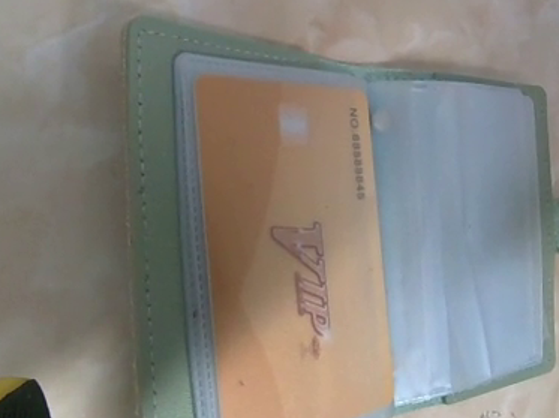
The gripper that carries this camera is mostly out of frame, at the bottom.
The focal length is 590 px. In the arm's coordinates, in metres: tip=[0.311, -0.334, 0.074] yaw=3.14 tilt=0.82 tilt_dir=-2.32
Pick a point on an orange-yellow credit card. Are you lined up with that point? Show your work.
Orange-yellow credit card: pixel (292, 267)
Where the gripper would land if lowered straight down: (210, 373)
Error right in the picture ≈ 0.021 m
Error up in the picture ≈ 0.023 m
Picture right, in the arm's axes = (cos(yaw), sin(yaw)) = (cos(3.14), sin(3.14)) = (-1.000, 0.002)
Picture up, in the arm's axes = (-sin(yaw), cos(yaw)) = (-0.002, -1.000)
Move = error right × picture right + error up × picture up = 0.021 × (-1.000, 0.002) + 0.023 × (-0.002, -1.000) = (-0.021, -0.023) m
Target = tip + move = (0.311, -0.334) + (-0.021, -0.023) = (0.290, -0.357) m
Length of the move = √((-0.021)² + (-0.023)²) = 0.031 m
Lined up (within 0.02 m)? 0.031 ≥ 0.02, so no
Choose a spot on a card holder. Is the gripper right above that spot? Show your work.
Card holder: pixel (161, 282)
Where the gripper would land if lowered straight down: (210, 373)
Error right in the picture ≈ -0.011 m
Error up in the picture ≈ 0.020 m
Picture right, in the arm's axes = (cos(yaw), sin(yaw)) = (cos(3.14), sin(3.14)) = (-1.000, 0.002)
Picture up, in the arm's axes = (-sin(yaw), cos(yaw)) = (-0.002, -1.000)
Move = error right × picture right + error up × picture up = -0.011 × (-1.000, 0.002) + 0.020 × (-0.002, -1.000) = (0.011, -0.020) m
Target = tip + move = (0.311, -0.334) + (0.011, -0.020) = (0.322, -0.354) m
Length of the move = √(0.011² + (-0.020)²) = 0.023 m
Lined up (within 0.02 m)? 0.023 ≥ 0.02, so no
